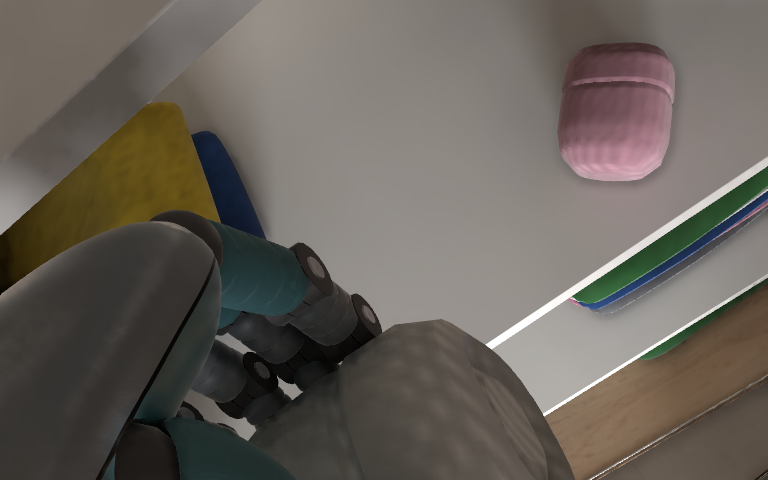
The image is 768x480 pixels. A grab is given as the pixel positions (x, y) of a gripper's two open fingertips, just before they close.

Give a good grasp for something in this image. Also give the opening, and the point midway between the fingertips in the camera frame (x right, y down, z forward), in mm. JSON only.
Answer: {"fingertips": [[551, 120], [690, 116]], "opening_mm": 88, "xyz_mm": [153, -80, 481]}

